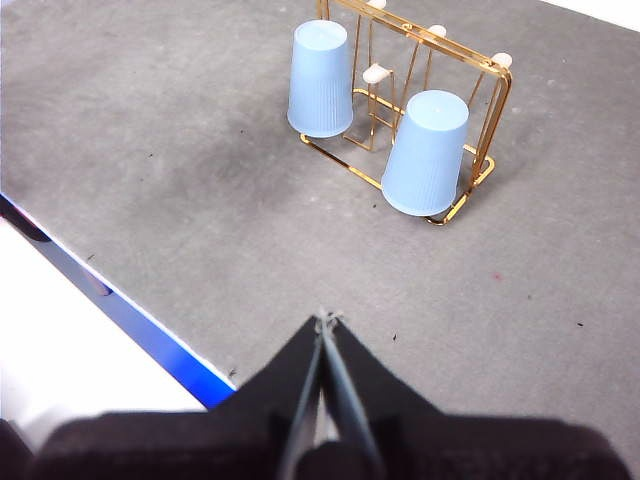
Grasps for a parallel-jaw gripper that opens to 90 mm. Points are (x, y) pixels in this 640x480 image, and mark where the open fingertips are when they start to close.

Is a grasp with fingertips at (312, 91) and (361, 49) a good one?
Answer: No

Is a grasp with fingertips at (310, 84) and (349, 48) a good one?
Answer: No

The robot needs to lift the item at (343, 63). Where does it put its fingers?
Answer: [[286, 52], [355, 72]]

